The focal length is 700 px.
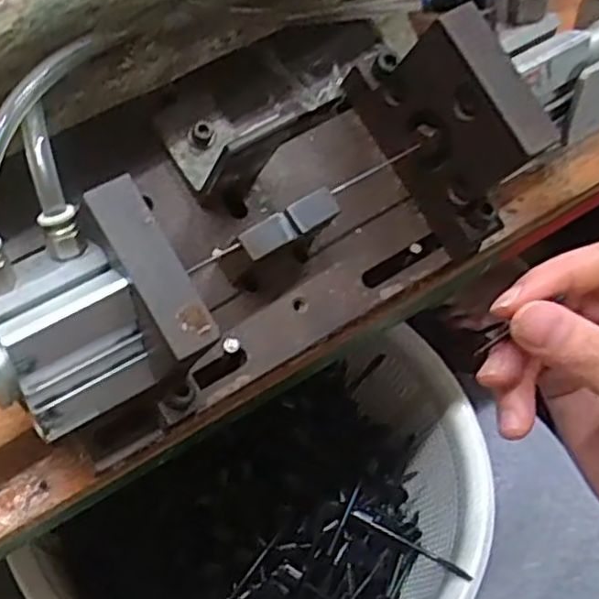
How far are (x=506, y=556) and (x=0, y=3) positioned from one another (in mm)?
443

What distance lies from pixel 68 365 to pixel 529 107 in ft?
0.745

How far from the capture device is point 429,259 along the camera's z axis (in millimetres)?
392

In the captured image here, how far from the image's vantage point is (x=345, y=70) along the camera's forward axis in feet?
1.316

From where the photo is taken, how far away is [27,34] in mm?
261

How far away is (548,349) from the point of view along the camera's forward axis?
265 millimetres

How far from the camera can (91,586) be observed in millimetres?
494

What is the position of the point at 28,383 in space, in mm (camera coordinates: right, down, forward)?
(-100, 31, 244)

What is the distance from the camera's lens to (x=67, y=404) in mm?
257

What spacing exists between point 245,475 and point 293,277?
215 millimetres

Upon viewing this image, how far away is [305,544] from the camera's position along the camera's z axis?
1.673 ft

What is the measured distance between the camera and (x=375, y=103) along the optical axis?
1.277 feet

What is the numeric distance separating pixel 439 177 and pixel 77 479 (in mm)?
225

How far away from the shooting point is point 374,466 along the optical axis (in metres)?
0.550

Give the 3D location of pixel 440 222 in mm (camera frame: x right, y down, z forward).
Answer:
(64, -34, 390)

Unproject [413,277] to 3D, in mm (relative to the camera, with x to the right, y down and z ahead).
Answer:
(52, -8, 384)
